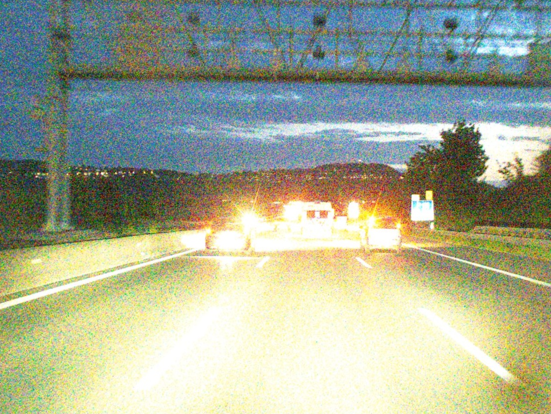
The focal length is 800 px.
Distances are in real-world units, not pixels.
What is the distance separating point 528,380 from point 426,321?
447cm

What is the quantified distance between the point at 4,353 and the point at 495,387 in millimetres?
5350

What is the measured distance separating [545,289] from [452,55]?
7260mm

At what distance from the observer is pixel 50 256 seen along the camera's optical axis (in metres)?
18.1

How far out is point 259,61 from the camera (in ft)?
78.1

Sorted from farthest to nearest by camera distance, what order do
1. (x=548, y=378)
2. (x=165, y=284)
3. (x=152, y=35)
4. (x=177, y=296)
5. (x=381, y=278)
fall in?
(x=152, y=35) > (x=381, y=278) > (x=165, y=284) > (x=177, y=296) > (x=548, y=378)

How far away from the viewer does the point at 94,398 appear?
6780 millimetres

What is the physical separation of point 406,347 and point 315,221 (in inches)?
1607

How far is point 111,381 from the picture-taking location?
7498mm

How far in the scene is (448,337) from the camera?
10.4 meters

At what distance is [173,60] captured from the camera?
23789 millimetres

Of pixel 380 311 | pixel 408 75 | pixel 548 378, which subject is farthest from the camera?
pixel 408 75

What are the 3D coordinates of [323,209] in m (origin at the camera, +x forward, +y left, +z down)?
(50.67, -3.01, 0.14)

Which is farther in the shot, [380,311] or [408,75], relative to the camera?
[408,75]

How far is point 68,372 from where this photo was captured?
7882mm

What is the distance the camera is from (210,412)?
6407 millimetres

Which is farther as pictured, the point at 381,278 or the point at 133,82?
the point at 133,82

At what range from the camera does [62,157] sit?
23699 millimetres

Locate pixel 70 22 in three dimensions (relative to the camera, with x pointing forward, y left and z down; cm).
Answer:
(2410, 605, -520)

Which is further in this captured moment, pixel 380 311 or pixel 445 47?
pixel 445 47

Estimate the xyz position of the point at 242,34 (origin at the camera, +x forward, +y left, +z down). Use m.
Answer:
(22.88, 0.92, -4.66)

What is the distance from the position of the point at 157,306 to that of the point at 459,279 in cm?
980

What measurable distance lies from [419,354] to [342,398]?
8.35ft
